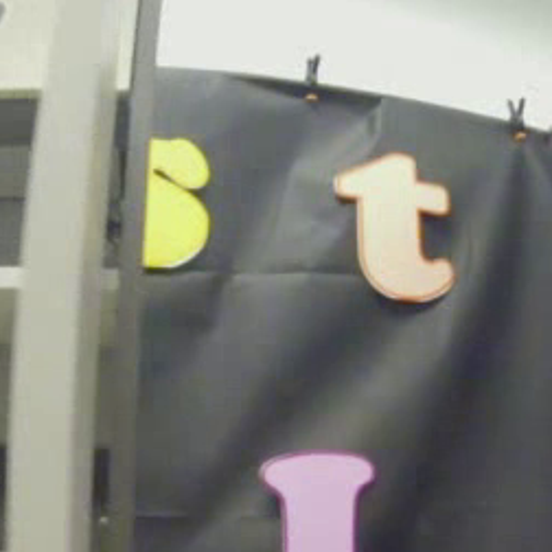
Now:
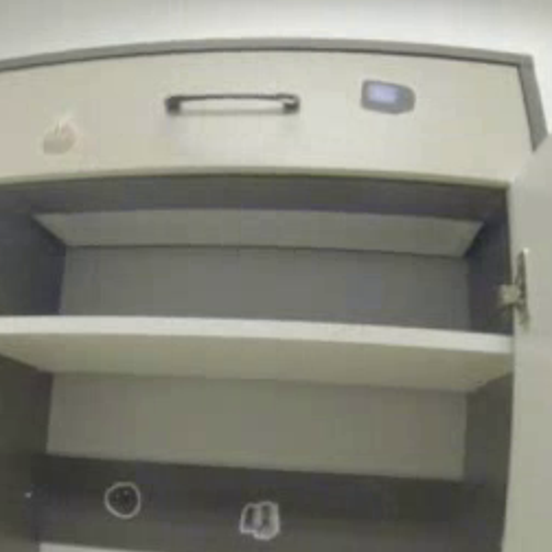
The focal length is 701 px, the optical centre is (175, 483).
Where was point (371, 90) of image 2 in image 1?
out of view
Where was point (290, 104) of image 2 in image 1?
out of view
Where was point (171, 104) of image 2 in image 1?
out of view
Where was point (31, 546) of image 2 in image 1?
out of view
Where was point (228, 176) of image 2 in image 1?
out of view
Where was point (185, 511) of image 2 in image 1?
out of view
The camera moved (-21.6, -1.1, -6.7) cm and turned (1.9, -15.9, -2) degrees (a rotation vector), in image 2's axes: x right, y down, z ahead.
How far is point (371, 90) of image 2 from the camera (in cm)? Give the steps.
Same point in image 1: out of view, so can't triangulate
Estimated depth ≈ 52.3 cm
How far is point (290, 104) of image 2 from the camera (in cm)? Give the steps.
Same point in image 1: out of view, so can't triangulate
Estimated depth ≈ 53.3 cm
